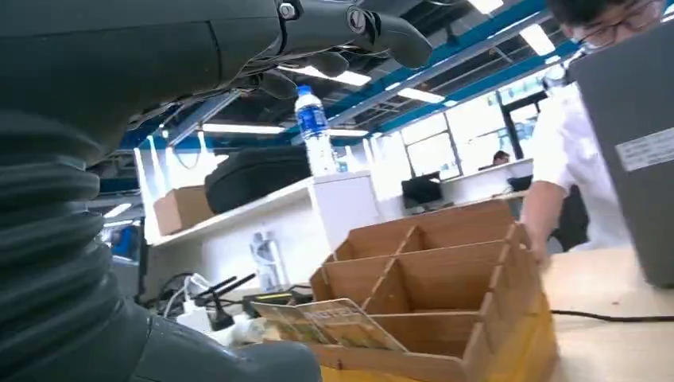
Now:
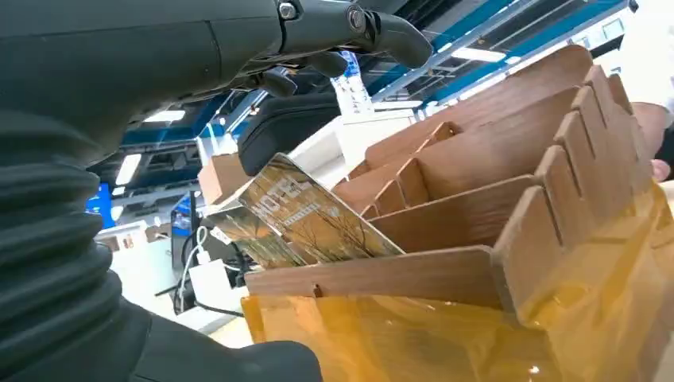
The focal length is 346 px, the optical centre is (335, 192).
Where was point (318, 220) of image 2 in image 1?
[355, 329]
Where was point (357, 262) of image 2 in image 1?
[372, 350]
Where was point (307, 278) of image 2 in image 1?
[331, 355]
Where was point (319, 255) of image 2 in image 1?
[344, 342]
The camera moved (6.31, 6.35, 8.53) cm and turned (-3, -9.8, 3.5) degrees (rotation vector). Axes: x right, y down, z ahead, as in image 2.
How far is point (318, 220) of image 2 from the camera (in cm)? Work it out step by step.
In image 1: (355, 329)
Lens distortion: small
With the camera's turn undone = (355, 329) rotated by (3, 9.8, -3.5) degrees = (423, 308)
Parallax in x = 423 - 318 = 105 px
Pixels from centre = 423 - 335 = 88 px
Depth = (focal length * move right - pixels from centre * move ahead) / parallax = (346 * 6.31 - 88 * 8.53) / 105 = (2183.26 - 750.64) / 105 = 1432.62 / 105 = 13.6 cm
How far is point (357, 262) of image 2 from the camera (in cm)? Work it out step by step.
In image 1: (372, 350)
Lens distortion: small
With the camera's turn undone = (372, 350) rotated by (3, 9.8, -3.5) degrees = (441, 329)
Parallax in x = 441 - 357 = 84 px
Pixels from centre = 441 - 335 = 106 px
Depth = (focal length * move right - pixels from centre * move ahead) / parallax = (346 * 6.31 - 106 * 8.53) / 84 = (2183.26 - 904.18) / 84 = 1279.08 / 84 = 15.2 cm
